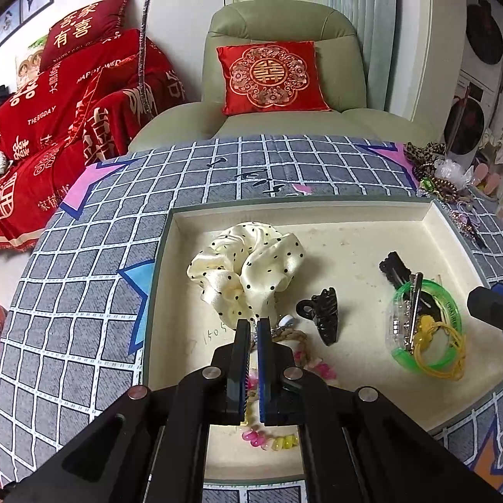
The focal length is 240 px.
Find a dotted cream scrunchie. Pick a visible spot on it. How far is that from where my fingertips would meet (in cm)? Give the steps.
Where the fingertips would meet: at (254, 327), depth ≈ 13.1 cm
Dotted cream scrunchie: at (249, 262), depth ≈ 15.6 cm
Ahead = object depth - fingertip depth = 15.6 - 13.1 = 2.5 cm
Right of the fingertips ≈ -0.4 cm
Down from the fingertips ≈ -3.6 cm
Distance = √(ahead² + right² + down²) = √(2.5² + (-0.4)² + (-3.6)²) = 4.4 cm
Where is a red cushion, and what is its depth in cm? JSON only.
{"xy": [272, 76], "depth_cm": 70.1}
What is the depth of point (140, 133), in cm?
57.1
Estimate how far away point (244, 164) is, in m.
0.31
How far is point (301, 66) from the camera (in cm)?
69.2
